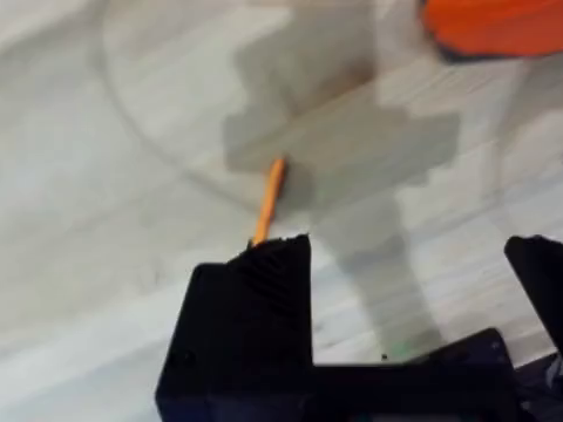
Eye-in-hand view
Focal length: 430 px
The vector from the spot at pixel (436, 274) to the bag located at (545, 25) has a length of 23.2 centimeters.
The distance from the pen located at (268, 199) to the spot at pixel (35, 100) is 18.7 centimeters.
From where the picture was taken, the pen located at (268, 199) is about 35.7 centimeters away.
Comparing the spot at pixel (35, 100) with the bag located at (545, 25), the nearer to the camera is the bag located at (545, 25).
The spot at pixel (108, 371) has a depth from the camera of 43.6 centimeters.
As far as I can tell, the spot at pixel (353, 203) is 36.9 centimeters from the camera.
